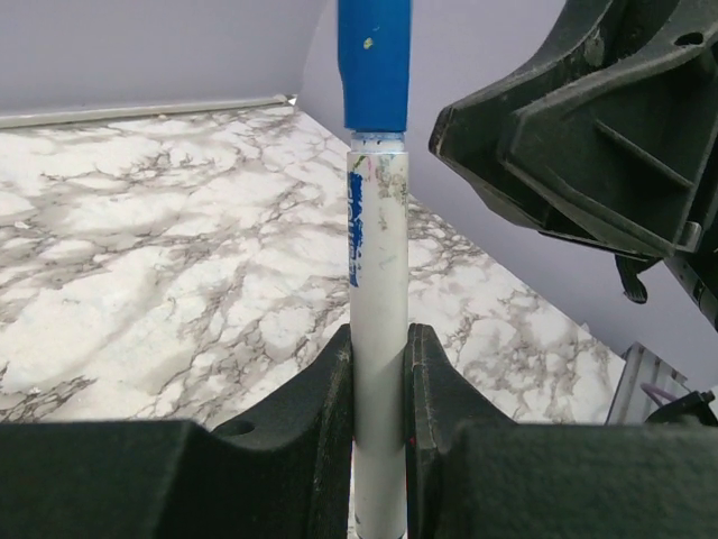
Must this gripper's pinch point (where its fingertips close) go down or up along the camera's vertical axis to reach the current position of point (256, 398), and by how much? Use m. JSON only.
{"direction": "down", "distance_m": 0.091}

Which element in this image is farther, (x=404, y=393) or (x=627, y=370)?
(x=627, y=370)

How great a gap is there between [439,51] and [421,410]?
0.77 metres

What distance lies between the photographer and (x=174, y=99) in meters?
0.76

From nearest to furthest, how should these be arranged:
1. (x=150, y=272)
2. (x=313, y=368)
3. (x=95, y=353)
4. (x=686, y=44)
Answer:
(x=313, y=368)
(x=686, y=44)
(x=95, y=353)
(x=150, y=272)

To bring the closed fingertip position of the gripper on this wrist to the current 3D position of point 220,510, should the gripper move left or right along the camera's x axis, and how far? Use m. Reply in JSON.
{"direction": "left", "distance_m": 0.020}

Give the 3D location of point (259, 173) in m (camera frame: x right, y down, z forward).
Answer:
(-0.135, -0.132, 0.688)

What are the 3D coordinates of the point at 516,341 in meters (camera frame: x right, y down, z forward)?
(0.208, 0.095, 0.621)

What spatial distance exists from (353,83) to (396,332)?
5.9 cm

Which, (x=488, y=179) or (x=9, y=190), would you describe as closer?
(x=488, y=179)

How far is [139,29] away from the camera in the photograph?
25.51 inches

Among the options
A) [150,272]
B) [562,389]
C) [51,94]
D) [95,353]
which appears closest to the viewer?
[95,353]

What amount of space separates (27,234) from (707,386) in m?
0.87

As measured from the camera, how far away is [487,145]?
14.0cm

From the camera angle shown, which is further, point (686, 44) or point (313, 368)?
point (686, 44)

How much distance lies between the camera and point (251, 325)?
1.594ft

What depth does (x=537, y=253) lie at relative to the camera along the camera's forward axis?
0.76m

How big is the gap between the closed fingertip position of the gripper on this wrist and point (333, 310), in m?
0.40

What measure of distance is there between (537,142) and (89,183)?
21.68 inches

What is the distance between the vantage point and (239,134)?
74.7cm

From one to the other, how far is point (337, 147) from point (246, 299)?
0.41 m

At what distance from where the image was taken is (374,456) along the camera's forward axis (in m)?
0.12

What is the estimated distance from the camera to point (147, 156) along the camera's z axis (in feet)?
2.05

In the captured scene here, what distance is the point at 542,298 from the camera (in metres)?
0.73

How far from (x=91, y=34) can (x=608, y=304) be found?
78.7 cm

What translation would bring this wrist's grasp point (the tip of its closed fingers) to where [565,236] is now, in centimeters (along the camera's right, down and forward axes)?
(7.0, -3.3, 2.7)

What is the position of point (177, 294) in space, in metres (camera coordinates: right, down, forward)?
(-0.171, 0.024, 0.481)
